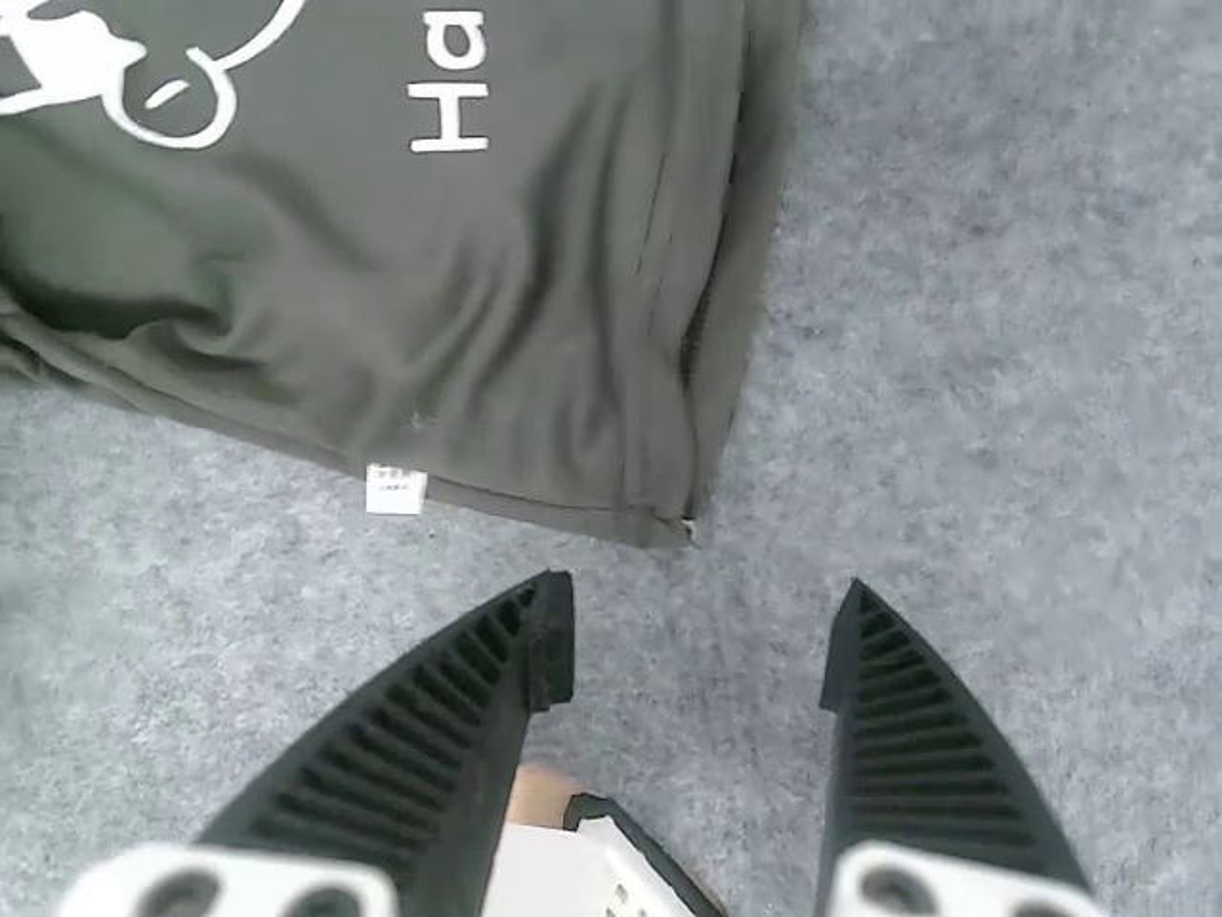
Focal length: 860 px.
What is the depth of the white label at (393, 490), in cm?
24.8
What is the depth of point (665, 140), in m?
0.225
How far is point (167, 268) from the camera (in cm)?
23.1
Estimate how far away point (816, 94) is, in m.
0.223
